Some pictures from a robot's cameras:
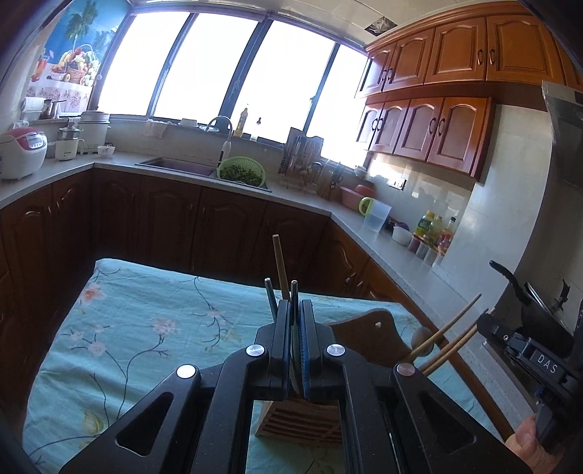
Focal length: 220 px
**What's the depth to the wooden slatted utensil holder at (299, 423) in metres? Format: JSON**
{"value_m": 0.17}

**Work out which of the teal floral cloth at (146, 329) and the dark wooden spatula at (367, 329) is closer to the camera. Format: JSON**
{"value": "dark wooden spatula"}

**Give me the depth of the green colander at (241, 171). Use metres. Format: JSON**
{"value_m": 1.37}

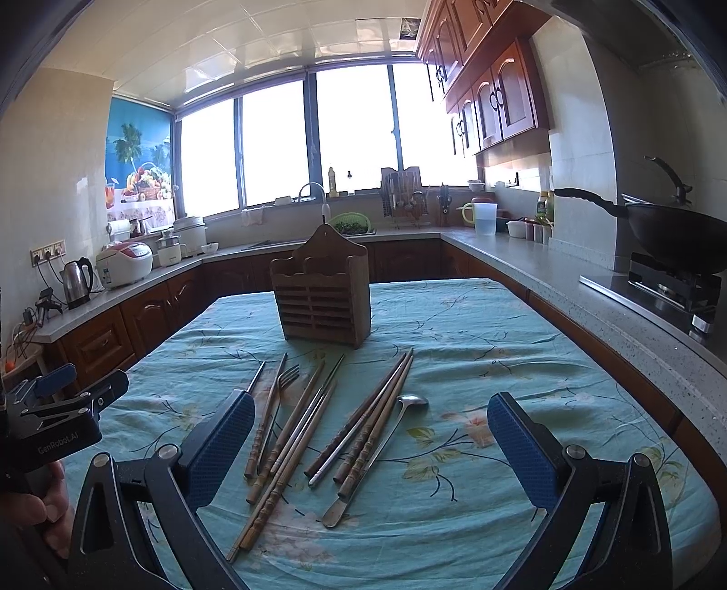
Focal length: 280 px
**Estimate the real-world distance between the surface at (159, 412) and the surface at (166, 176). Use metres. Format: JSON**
{"value_m": 2.55}

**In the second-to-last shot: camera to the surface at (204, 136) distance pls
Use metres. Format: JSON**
{"value_m": 1.46}

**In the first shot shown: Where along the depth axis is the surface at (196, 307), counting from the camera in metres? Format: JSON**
{"value_m": 0.36}

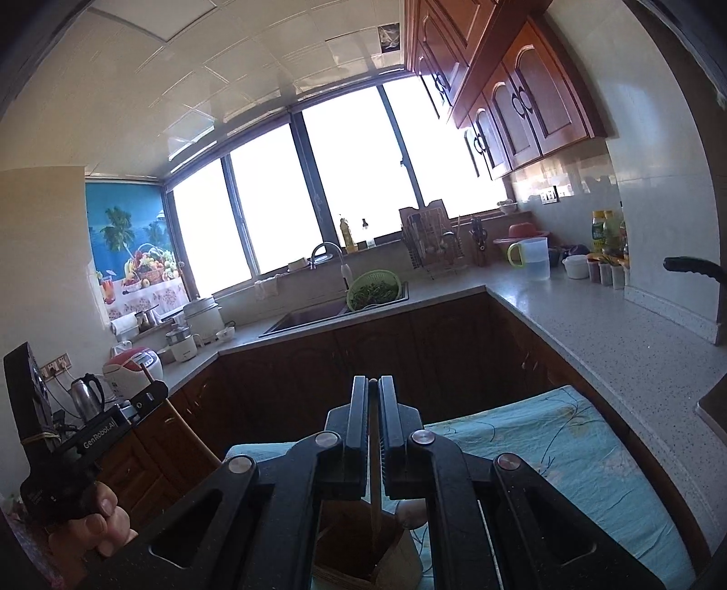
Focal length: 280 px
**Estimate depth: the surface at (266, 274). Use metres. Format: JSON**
{"value_m": 1.95}

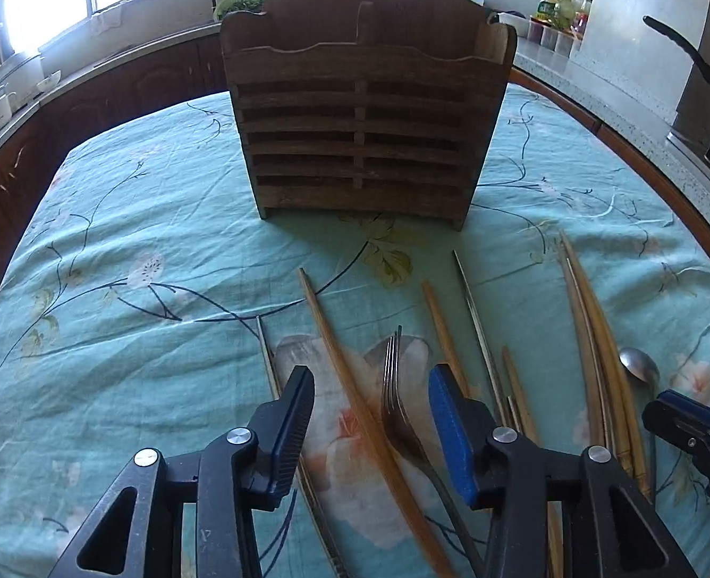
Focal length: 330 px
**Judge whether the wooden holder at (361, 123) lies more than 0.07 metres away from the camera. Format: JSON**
{"value": true}

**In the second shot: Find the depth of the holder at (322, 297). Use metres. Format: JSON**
{"value_m": 0.40}

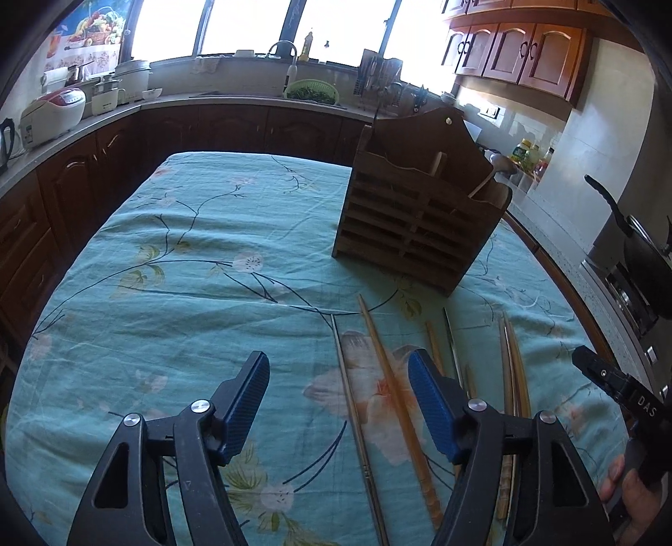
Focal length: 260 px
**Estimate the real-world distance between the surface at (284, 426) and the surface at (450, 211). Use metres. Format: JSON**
{"value_m": 0.23}

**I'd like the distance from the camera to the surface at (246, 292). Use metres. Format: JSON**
{"value_m": 0.22}

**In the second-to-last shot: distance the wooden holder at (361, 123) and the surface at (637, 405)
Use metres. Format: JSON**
{"value_m": 0.24}

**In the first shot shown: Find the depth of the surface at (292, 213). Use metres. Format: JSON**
{"value_m": 1.24}

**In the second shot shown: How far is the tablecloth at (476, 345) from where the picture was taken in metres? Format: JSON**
{"value_m": 0.37}

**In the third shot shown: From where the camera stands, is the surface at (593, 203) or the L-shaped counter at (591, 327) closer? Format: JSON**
{"value": "L-shaped counter at (591, 327)"}

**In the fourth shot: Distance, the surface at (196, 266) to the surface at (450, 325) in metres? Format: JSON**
{"value_m": 0.16}

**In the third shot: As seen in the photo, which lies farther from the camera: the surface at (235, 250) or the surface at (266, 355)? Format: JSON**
{"value": "surface at (235, 250)"}

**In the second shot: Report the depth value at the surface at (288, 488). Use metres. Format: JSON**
{"value_m": 0.18}

